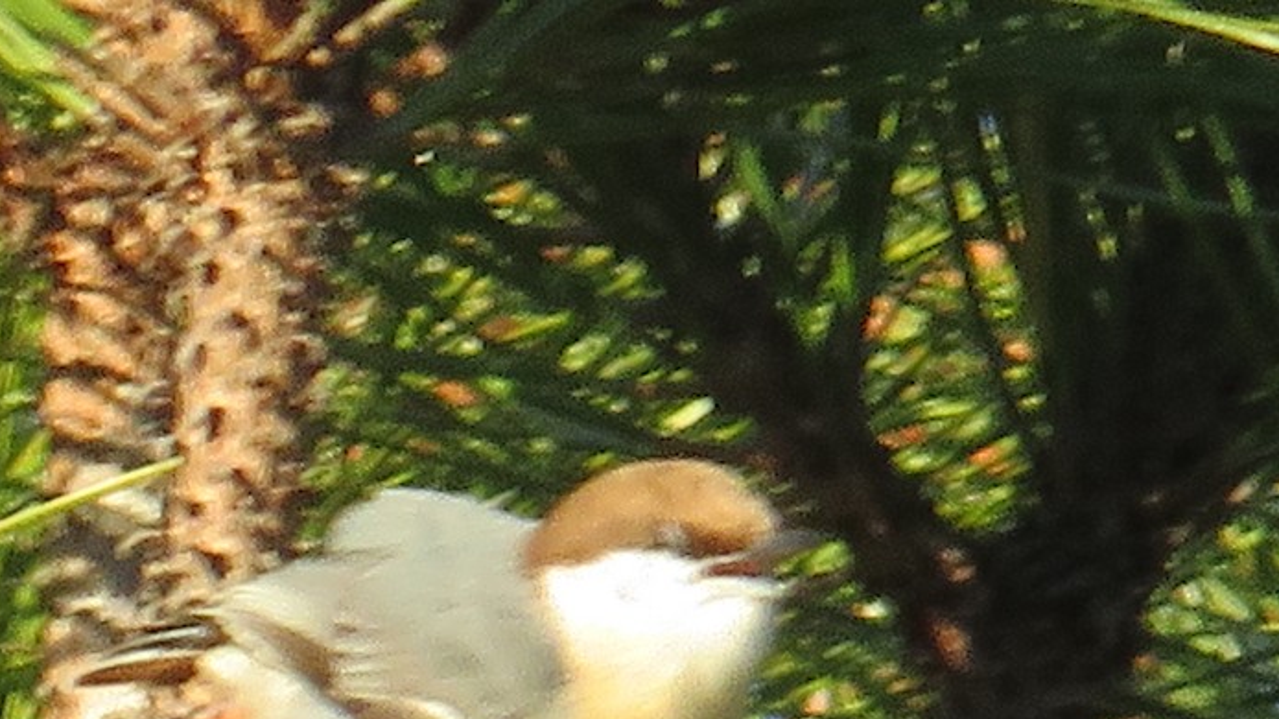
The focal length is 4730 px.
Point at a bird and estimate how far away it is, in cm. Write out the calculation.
Pixel: (509, 690)
Endpoints: (111, 677), (774, 631)
Size in the image = √((774 - 111)² + (677 - 631)²) = 665 px
True size ≈ 9.0 cm
Distance from the camera = focal length × true size / size in the image = 4730 × 9.0 / 665 = 64.0 cm
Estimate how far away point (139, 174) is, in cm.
54.3
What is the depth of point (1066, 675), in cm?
60.7
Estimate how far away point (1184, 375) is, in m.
0.605
